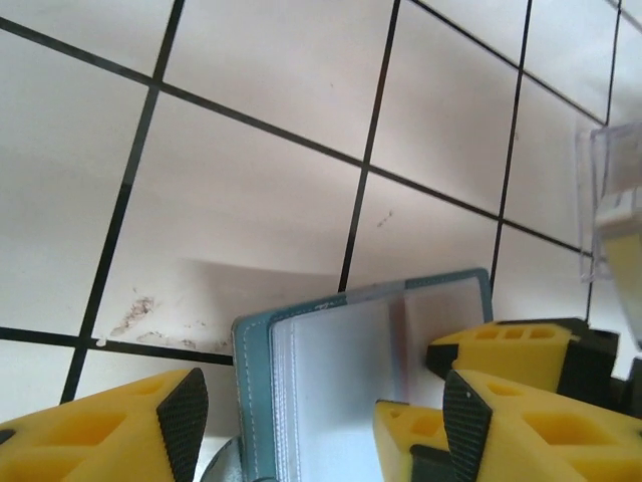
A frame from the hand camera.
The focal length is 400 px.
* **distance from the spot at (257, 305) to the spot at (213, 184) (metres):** 0.054
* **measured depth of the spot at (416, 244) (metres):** 0.209
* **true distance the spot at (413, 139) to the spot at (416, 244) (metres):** 0.056
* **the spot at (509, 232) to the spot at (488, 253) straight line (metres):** 0.023
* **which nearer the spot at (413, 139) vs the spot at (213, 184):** spot at (213, 184)
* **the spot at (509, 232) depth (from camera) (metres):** 0.242
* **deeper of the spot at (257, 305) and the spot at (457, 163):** spot at (457, 163)
